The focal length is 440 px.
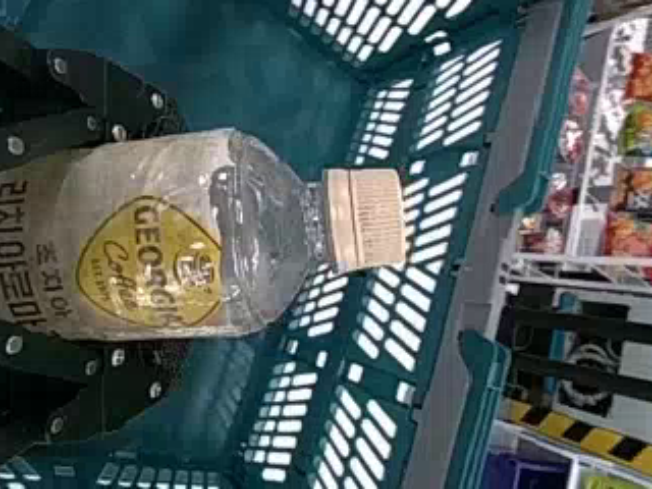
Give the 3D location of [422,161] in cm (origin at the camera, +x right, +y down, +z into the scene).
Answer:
(8.1, -6.8, 36.2)

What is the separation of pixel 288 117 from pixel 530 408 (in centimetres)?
205.4

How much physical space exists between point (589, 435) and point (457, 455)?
1922mm

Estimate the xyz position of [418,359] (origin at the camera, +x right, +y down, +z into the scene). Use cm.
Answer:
(6.0, 7.4, 28.1)

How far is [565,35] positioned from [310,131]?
253 mm

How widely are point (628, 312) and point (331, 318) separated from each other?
198.2cm

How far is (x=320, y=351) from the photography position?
1.223 feet

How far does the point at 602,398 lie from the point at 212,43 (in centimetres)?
200.2

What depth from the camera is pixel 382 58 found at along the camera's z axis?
445 millimetres

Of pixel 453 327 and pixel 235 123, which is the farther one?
pixel 235 123

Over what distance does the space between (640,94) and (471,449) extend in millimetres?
1344

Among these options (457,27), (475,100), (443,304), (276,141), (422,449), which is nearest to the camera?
(422,449)

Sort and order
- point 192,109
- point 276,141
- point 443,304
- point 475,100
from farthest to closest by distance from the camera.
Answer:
point 276,141
point 192,109
point 475,100
point 443,304

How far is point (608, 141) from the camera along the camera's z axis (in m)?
1.67

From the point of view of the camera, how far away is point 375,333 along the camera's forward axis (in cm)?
32.5

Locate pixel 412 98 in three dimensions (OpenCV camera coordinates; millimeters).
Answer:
(80, -134, 403)

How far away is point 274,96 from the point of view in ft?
1.46

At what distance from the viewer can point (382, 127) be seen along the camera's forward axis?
0.43 m

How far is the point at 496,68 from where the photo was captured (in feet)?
1.06

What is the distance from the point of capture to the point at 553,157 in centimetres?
26.7

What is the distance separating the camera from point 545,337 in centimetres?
194.3

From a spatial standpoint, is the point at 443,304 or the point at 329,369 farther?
the point at 329,369

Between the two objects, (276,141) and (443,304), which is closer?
(443,304)
